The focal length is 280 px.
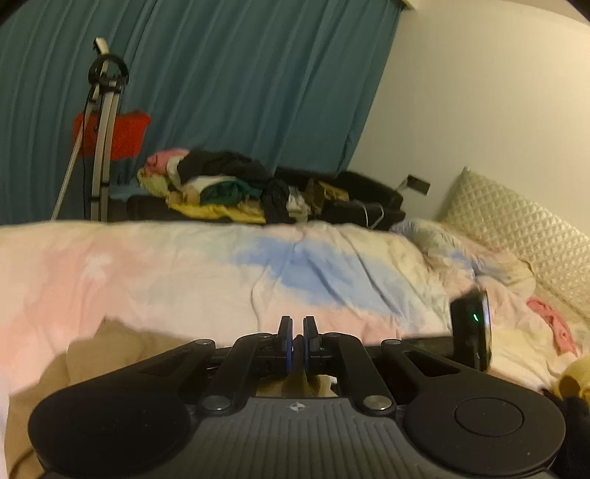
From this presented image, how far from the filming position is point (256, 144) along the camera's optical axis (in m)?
1.626

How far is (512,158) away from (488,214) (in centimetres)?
38.0

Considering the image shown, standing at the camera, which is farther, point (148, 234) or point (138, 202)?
point (138, 202)

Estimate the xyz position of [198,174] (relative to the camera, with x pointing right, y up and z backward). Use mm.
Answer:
(-440, 347, -1118)

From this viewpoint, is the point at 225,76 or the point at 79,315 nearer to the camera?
the point at 79,315

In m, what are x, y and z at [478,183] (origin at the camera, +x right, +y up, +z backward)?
(0.978, 0.377, -1.216)

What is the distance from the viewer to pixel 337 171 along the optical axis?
2.121 metres

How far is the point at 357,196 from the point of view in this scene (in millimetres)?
1848

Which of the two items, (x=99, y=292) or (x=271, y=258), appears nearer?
(x=99, y=292)

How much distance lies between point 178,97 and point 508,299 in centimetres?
174.9

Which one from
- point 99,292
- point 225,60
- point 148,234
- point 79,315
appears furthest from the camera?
point 225,60

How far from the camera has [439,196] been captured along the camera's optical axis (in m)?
1.513

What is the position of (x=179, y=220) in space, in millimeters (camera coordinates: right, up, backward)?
(-485, 134, -1047)

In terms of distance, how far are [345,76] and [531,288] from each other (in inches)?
69.55

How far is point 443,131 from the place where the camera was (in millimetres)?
1439

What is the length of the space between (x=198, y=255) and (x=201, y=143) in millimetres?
1178

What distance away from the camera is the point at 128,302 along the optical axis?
0.333 meters

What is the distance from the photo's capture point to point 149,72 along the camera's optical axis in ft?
3.391

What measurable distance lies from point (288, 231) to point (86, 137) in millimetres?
861

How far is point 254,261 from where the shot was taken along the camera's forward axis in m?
0.554

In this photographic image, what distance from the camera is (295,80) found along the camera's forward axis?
151.5 centimetres

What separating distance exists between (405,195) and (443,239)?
855 mm

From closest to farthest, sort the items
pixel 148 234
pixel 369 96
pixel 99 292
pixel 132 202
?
pixel 99 292, pixel 148 234, pixel 132 202, pixel 369 96
